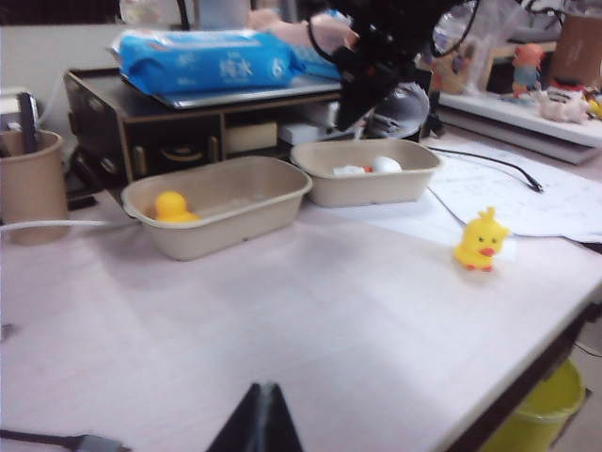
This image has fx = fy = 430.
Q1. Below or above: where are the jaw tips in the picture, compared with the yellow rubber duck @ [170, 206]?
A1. The jaw tips appear below the yellow rubber duck @ [170, 206] in the picture.

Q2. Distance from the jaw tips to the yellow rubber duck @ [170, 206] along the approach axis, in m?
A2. About 0.30 metres along the axis.

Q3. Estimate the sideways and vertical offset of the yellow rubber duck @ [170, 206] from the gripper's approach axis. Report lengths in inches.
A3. Shift 5 inches left and 4 inches down.

